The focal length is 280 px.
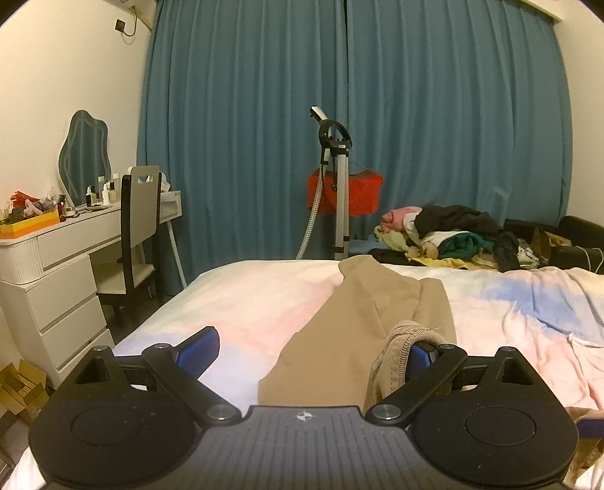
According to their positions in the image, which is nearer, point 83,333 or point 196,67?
point 83,333

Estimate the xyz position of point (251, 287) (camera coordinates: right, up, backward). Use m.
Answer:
(-0.110, -0.055, -0.566)

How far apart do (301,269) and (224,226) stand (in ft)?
4.55

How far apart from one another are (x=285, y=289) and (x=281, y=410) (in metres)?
0.50

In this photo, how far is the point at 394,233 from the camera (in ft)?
4.64

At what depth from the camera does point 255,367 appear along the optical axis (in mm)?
352

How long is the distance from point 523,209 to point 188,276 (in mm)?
2459

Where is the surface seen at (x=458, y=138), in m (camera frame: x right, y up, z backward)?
(0.956, 0.768, -1.430)

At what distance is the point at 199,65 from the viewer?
1.55m

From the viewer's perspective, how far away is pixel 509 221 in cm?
145.0

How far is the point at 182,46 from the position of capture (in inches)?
59.34

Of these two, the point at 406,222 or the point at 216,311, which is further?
the point at 406,222

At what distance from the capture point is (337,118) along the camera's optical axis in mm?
1556

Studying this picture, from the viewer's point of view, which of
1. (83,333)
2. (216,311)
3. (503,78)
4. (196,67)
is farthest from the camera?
(196,67)

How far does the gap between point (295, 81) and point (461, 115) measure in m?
1.08

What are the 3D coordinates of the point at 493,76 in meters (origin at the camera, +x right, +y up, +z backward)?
(1.268, 1.247, -1.237)

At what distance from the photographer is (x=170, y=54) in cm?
155.2

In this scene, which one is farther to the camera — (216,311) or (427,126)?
(427,126)

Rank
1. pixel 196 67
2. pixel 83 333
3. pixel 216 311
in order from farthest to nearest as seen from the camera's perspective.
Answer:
pixel 196 67
pixel 83 333
pixel 216 311

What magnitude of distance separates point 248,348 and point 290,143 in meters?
1.54

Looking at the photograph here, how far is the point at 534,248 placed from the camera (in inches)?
48.70

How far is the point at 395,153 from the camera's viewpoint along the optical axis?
1554 millimetres

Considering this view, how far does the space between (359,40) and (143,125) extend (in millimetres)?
1680
